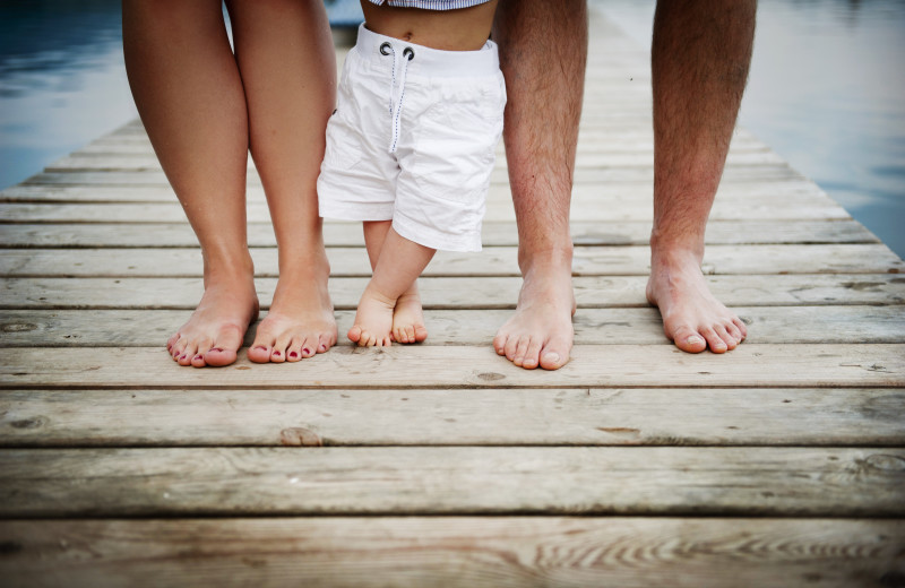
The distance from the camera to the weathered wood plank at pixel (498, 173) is 205.9 cm.
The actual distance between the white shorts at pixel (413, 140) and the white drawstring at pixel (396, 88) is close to 6.4 cm.
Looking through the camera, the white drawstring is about 115.5 cm away.
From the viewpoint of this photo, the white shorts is 116.5 cm away.
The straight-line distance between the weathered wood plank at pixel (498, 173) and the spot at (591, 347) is 89.9 cm.
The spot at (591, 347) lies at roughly 122.2 cm from the camera.
